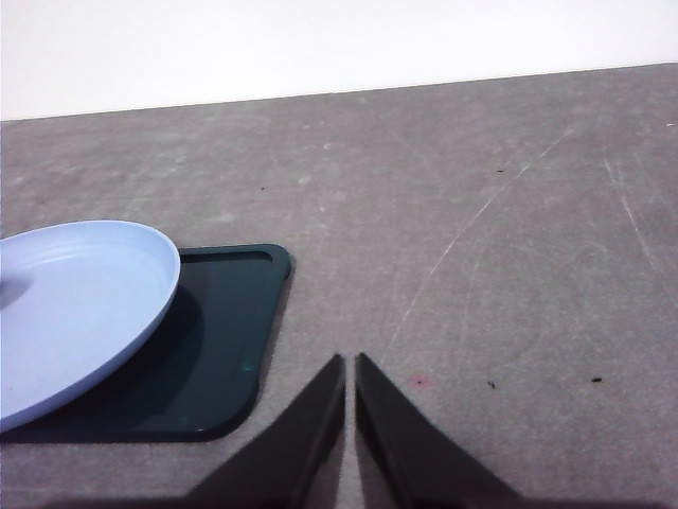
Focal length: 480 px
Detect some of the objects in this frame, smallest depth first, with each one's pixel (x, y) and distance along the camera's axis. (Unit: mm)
black tray: [197, 376], 271 mm
white plate: [77, 300], 335 mm

